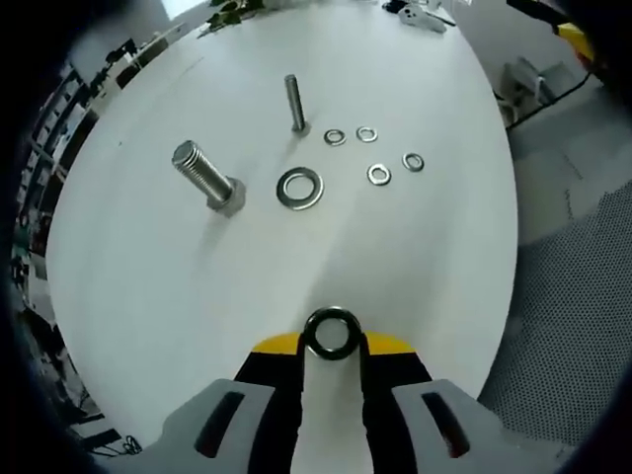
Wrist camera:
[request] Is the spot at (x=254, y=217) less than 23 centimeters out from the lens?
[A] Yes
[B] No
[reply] A
